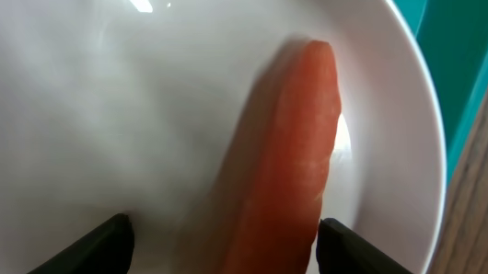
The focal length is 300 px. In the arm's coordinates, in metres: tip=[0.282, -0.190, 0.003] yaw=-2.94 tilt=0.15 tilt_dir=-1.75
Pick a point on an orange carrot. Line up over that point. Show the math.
Orange carrot: at (269, 250)
Where the gripper would land: (222, 225)
Offset right in the picture ≈ 0.013 m
Offset up in the picture ≈ 0.000 m
Picture right, in the arm's axes = (cos(yaw), sin(yaw)) = (cos(-2.94), sin(-2.94)) = (-0.980, -0.200)
Picture up, in the arm's axes = (-sin(yaw), cos(yaw)) = (0.200, -0.980)
Move = offset right × picture right + offset up × picture up = 0.013 × (-0.980, -0.200) + 0.000 × (0.200, -0.980) = (-0.013, -0.003) m
New position = tip + move = (0.282, -0.190) + (-0.013, -0.003) = (0.269, -0.193) m
Length of the move = √((-0.013)² + (-0.003)²) = 0.013 m
Lined up before the move (within 0.02 m)? 0.013 < 0.02, so yes
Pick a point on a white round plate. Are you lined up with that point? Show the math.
White round plate: at (101, 53)
Where the gripper would land: (222, 225)
Offset right in the picture ≈ -0.034 m
Offset up in the picture ≈ 0.055 m
Picture right, in the arm's axes = (cos(yaw), sin(yaw)) = (cos(-2.94), sin(-2.94)) = (-0.980, -0.200)
Picture up, in the arm's axes = (-sin(yaw), cos(yaw)) = (0.200, -0.980)
Move = offset right × picture right + offset up × picture up = -0.034 × (-0.980, -0.200) + 0.055 × (0.200, -0.980) = (0.044, -0.047) m
New position = tip + move = (0.282, -0.190) + (0.044, -0.047) = (0.326, -0.237) m
Length of the move = √(0.044² + (-0.047)²) = 0.064 m
Lined up (within 0.02 m)? 0.064 ≥ 0.02, so no
